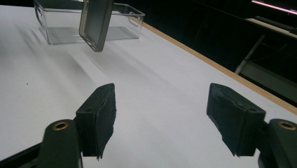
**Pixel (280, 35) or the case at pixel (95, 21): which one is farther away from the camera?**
My answer is pixel (280, 35).

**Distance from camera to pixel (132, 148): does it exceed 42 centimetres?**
No.

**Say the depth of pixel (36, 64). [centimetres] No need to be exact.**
The camera is 27 centimetres from pixel (36, 64).

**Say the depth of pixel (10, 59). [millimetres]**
Roughly 260 millimetres from the viewpoint.

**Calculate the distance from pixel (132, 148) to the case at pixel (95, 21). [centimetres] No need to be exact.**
Estimated: 21 centimetres.

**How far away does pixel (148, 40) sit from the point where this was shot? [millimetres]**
The camera is 484 millimetres from pixel (148, 40).

